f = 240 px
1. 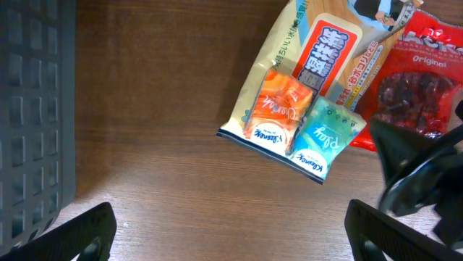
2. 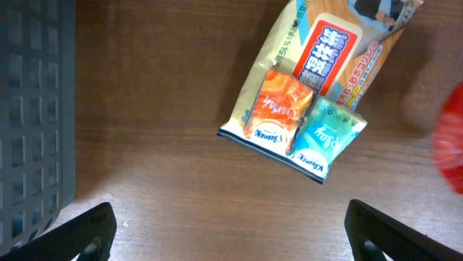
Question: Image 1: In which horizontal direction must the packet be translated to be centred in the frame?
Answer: left

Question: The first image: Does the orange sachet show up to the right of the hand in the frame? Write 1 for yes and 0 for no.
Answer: 1

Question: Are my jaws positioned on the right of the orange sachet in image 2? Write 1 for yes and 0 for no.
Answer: 0

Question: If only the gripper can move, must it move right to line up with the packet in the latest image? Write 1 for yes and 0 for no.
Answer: 1

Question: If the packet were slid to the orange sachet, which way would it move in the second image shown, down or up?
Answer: down

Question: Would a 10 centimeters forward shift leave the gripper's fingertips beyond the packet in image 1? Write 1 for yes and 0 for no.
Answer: 0

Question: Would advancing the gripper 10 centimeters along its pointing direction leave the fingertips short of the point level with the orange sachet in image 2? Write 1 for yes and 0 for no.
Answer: 1

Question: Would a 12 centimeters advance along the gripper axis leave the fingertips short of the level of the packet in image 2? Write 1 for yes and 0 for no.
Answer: 1

